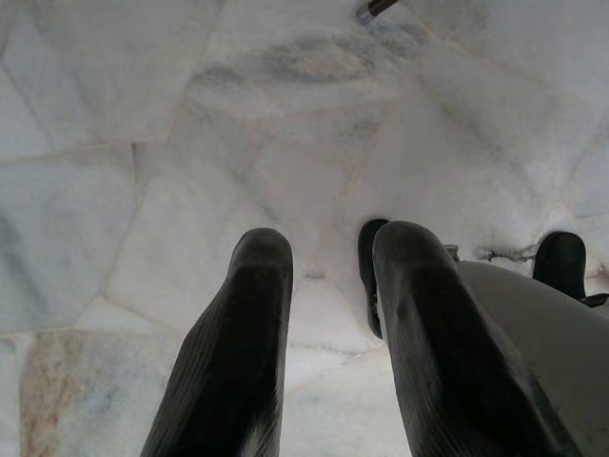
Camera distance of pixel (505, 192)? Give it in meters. 0.60m
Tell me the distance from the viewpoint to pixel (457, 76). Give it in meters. 0.62m
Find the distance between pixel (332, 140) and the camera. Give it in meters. 0.63m
